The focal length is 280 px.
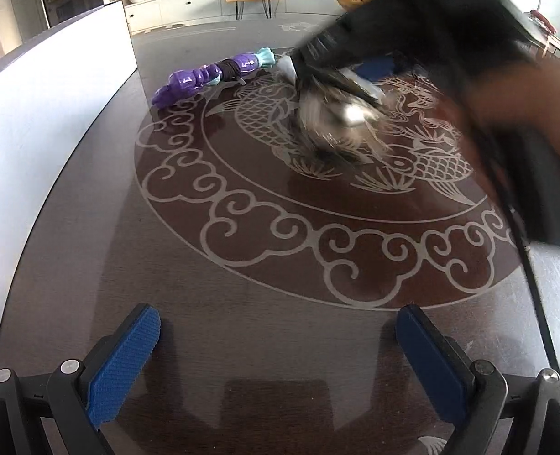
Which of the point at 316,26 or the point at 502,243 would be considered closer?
the point at 502,243

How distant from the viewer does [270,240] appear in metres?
0.142

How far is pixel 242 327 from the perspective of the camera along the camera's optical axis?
116mm

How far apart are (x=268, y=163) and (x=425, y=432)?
173 millimetres

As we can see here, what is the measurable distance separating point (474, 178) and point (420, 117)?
79 millimetres

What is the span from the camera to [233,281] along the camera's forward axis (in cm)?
12.9

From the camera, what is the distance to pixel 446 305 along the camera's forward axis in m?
0.120

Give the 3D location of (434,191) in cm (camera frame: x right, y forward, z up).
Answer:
(10.2, 16.5, 2.4)

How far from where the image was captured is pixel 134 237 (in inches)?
5.61

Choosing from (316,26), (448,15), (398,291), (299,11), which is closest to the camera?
(448,15)

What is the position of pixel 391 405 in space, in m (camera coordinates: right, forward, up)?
(0.047, 0.095, -0.075)

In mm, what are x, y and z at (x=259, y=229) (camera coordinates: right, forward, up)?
(-10, 147, -1)

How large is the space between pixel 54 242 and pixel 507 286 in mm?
281

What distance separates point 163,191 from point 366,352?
0.143 m

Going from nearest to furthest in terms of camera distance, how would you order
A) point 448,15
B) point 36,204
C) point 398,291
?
point 448,15 → point 398,291 → point 36,204

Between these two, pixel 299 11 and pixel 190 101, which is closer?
pixel 190 101

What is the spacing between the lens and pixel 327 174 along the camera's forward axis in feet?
0.562

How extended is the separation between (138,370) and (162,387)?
0.058 ft

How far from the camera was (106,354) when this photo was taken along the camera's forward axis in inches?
2.85

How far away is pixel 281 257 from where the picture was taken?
137 mm

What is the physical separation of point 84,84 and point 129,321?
23.1 centimetres

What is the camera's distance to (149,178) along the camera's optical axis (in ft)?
0.556

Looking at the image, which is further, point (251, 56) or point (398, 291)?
point (251, 56)
